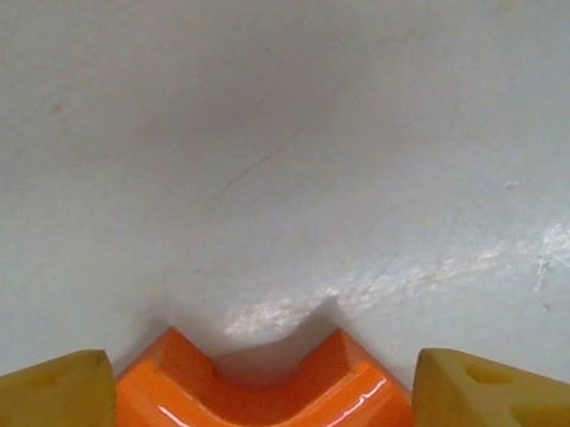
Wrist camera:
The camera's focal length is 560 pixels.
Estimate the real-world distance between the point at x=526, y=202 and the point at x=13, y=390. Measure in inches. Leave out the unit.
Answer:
4.8
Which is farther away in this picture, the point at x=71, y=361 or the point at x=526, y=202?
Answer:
point at x=526, y=202
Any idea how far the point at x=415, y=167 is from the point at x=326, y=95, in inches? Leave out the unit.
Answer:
1.1
